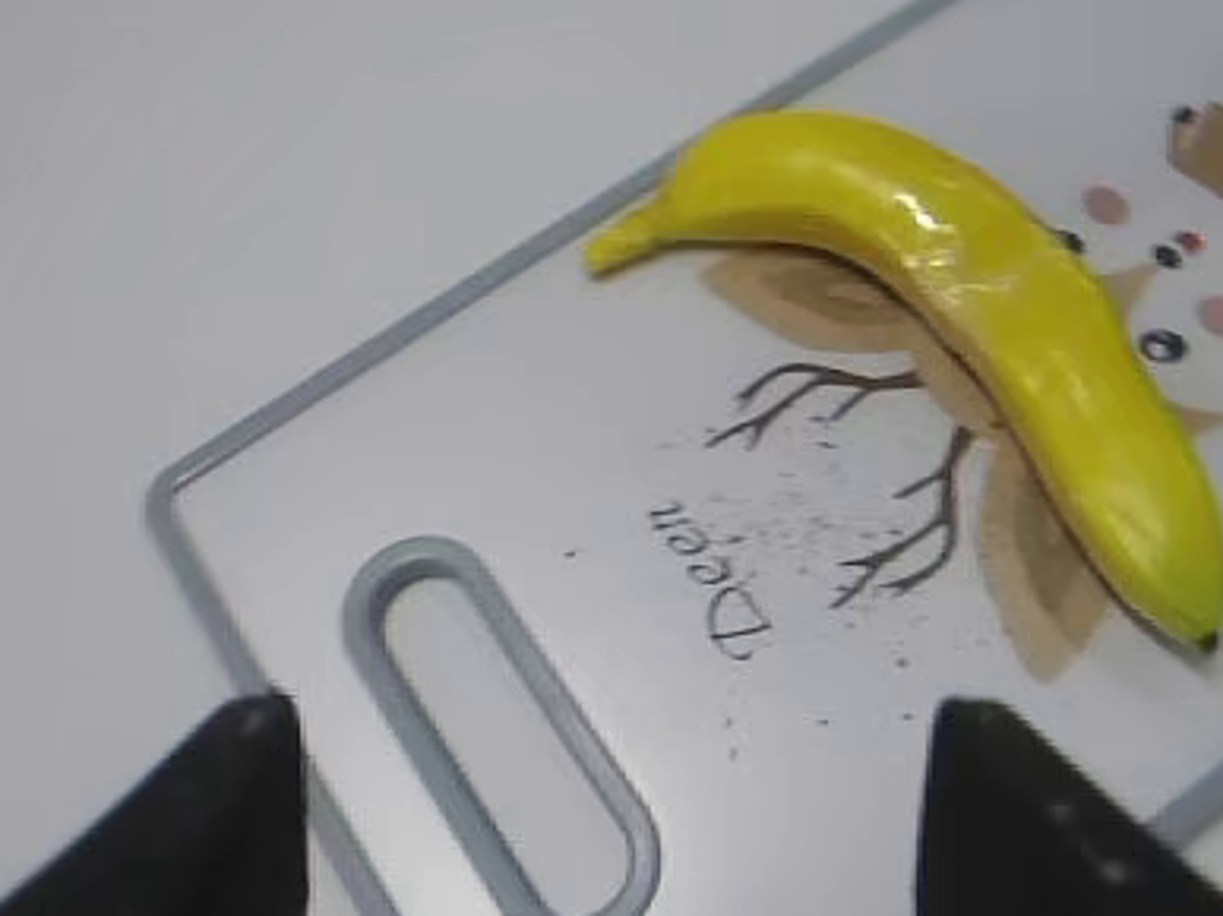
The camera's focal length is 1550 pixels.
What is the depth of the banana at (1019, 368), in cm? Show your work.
Physical span ≈ 15.9 cm
Edge pixels: (682, 155), (1216, 494)
Apparent span = sqrt((1216 - 682)^2 + (494 - 155)^2) = 633 px
Depth = focal length * physical span / apparent span = 1550 * 15.9 / 633 = 38.9 cm
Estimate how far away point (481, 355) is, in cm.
42.8
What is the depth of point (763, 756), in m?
0.370
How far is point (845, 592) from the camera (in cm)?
38.5
